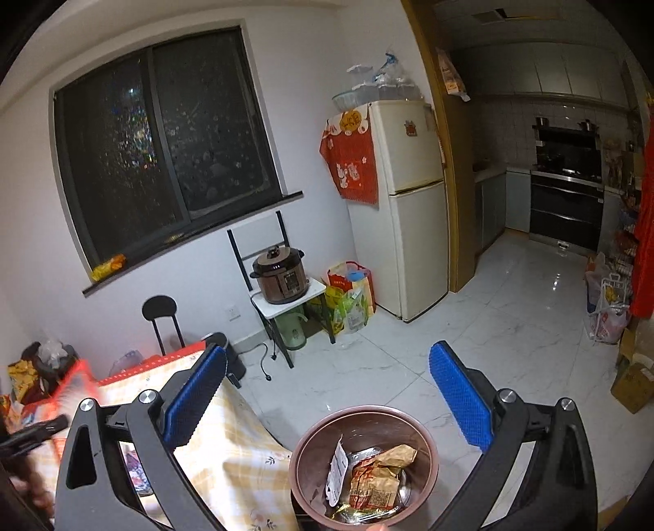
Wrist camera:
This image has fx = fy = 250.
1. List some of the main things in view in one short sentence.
There is a fridge, a window, a rice cooker on a chair, a table with a checked cloth, and a bin with wrappers in it.
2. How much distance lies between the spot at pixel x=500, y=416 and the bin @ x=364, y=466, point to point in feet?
1.6
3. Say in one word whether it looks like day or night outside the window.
Night
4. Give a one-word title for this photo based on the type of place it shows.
Home
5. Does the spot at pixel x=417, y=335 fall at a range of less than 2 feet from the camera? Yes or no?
No
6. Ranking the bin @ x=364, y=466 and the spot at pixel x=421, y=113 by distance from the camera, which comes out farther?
spot at pixel x=421, y=113
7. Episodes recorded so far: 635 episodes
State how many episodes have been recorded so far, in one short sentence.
So far, 635 episodes have been recorded.
